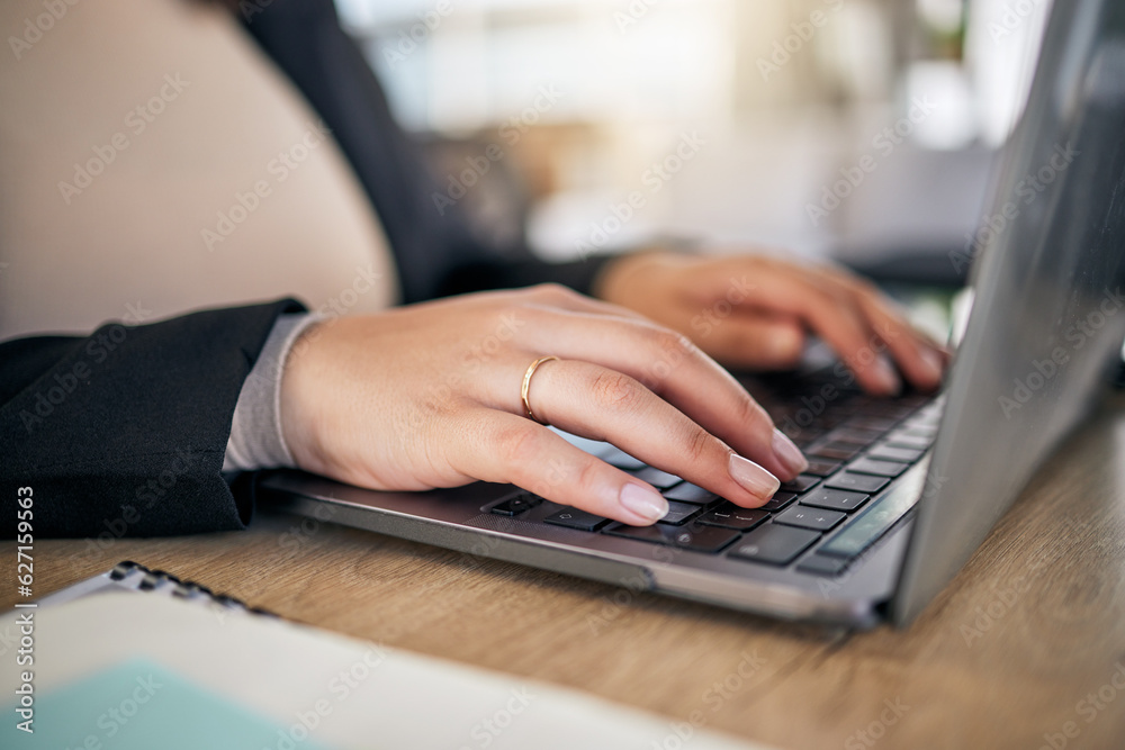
Between the gray cuff and the spiral binding, which is further from where the shot was taken?
Answer: The gray cuff.
What is the distance between the gray cuff at pixel 264,403 and the spiral binding at pixel 174,587, measured point to point?
Answer: 3.3 inches.
How far away does the laptop keyboard sit from the point where this was shot?
Answer: 14.3 inches.
